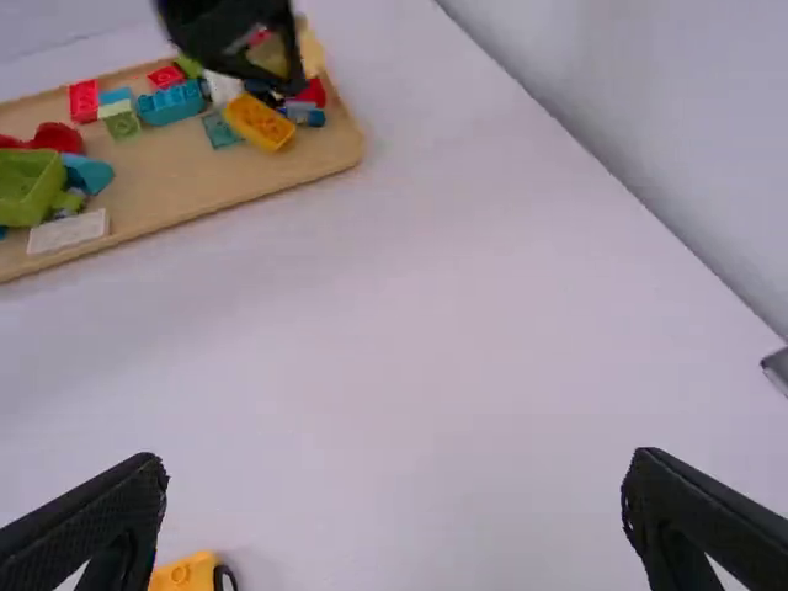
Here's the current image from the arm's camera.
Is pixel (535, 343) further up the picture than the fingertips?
yes
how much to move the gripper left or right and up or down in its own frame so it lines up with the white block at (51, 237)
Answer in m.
left: 0.299 m / down: 0.057 m
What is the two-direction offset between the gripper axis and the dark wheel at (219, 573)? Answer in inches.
left: 3.8 in / down: 6.9 in
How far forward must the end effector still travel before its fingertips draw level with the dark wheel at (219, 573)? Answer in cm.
10.0 cm
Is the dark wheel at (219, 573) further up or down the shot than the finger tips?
down
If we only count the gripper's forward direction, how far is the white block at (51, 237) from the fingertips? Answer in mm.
323 mm
